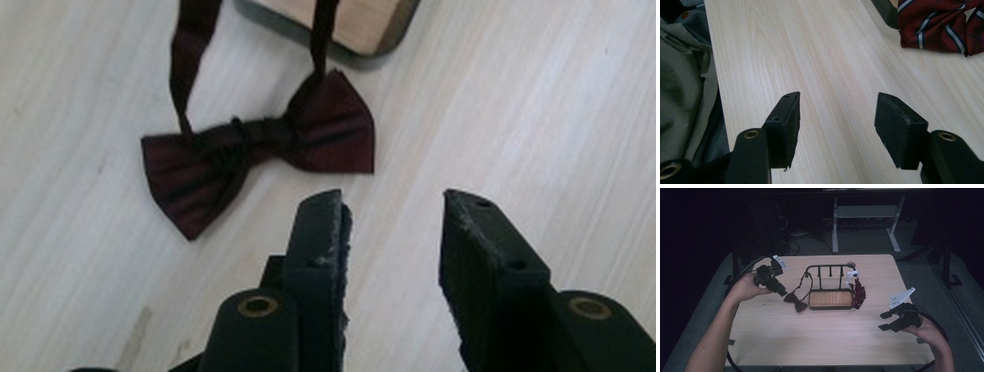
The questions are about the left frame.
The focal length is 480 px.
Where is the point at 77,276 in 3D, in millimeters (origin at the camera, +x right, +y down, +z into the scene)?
(-133, 48, 259)

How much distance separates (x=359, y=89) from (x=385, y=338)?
0.457ft

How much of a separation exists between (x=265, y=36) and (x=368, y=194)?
104mm

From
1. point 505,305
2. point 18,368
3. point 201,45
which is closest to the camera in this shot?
point 505,305

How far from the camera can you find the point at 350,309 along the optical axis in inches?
10.33

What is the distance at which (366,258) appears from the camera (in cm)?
26.4

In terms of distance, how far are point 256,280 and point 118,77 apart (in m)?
0.132

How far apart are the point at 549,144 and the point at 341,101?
0.122 meters

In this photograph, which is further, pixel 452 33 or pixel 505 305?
pixel 452 33

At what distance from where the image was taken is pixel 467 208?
9.4cm

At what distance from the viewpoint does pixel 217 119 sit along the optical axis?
26.4cm

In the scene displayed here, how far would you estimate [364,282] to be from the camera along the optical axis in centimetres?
26.3

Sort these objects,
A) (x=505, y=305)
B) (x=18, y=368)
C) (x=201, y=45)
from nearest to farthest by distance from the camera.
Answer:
(x=505, y=305) < (x=201, y=45) < (x=18, y=368)

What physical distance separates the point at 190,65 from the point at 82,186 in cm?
11.4

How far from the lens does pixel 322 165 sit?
25.2cm

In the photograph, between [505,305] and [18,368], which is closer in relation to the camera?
[505,305]

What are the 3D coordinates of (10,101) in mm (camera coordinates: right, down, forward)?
(-168, -44, 261)

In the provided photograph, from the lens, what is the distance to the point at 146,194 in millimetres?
262

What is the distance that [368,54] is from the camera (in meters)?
0.238

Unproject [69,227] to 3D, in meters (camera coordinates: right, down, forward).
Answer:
(-0.137, 0.022, 0.260)

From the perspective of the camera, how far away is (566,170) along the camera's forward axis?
0.269 metres

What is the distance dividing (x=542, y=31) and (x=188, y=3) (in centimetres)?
20.1
